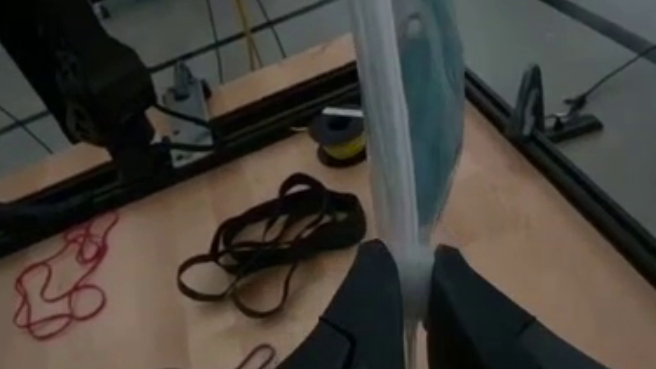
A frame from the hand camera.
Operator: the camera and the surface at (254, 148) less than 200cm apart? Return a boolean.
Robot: true
